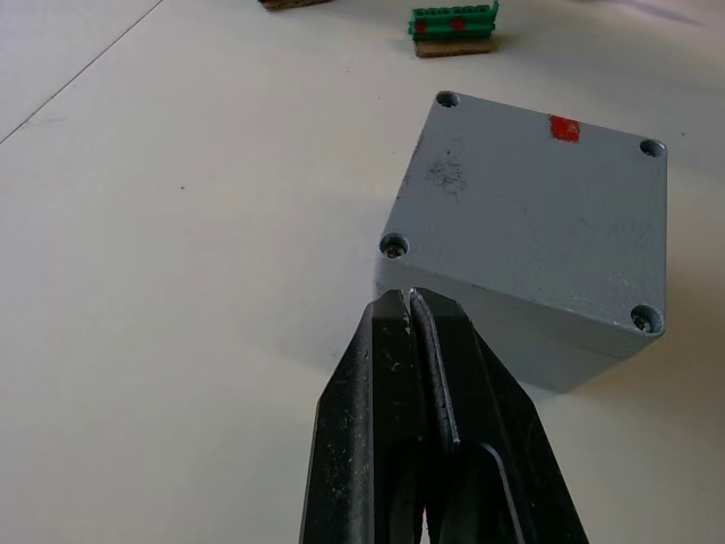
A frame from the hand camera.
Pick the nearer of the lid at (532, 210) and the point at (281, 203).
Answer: The lid at (532, 210)
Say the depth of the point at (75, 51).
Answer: 24.9 cm
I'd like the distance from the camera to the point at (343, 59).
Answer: 24.5 cm
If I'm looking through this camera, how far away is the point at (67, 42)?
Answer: 25.3 cm
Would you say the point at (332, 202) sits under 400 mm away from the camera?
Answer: Yes
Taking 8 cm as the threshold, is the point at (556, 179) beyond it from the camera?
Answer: Yes
